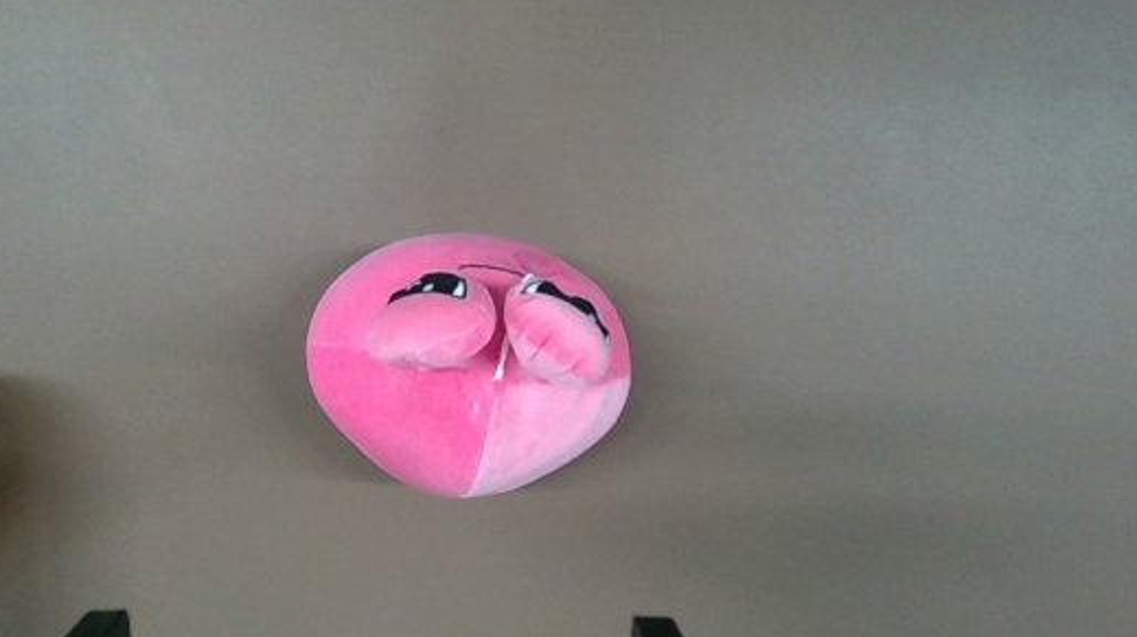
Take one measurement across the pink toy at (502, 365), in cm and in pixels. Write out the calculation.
Real size ≈ 18.0 cm
Opposite edges: (307, 365), (629, 365)
Size in pixels = 629 - 307 = 322 px
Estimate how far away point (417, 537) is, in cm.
57.5
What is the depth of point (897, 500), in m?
0.564
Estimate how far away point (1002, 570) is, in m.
0.568
